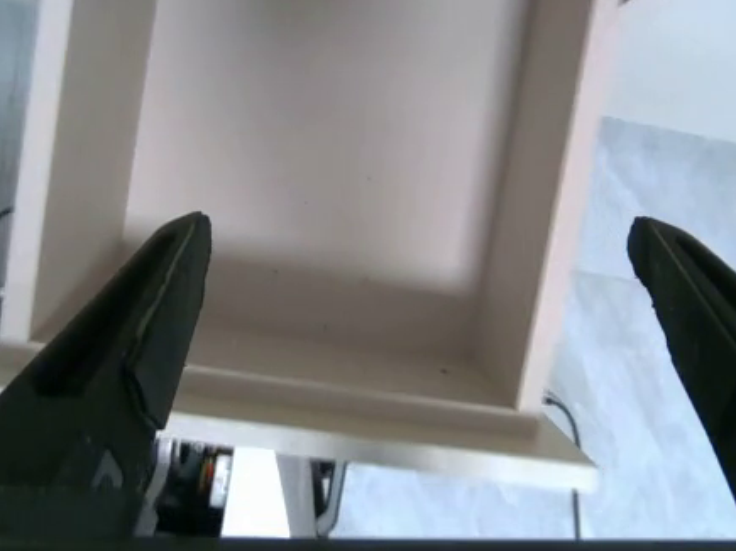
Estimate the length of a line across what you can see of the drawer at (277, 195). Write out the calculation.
True size ≈ 36.6 cm
Endpoints: (19, 179), (581, 214)
Size in pixels = sqrt((581 - 19)^2 + (214 - 179)^2) = 563 px
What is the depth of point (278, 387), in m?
0.364
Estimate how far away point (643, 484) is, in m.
0.927
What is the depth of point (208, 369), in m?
0.366
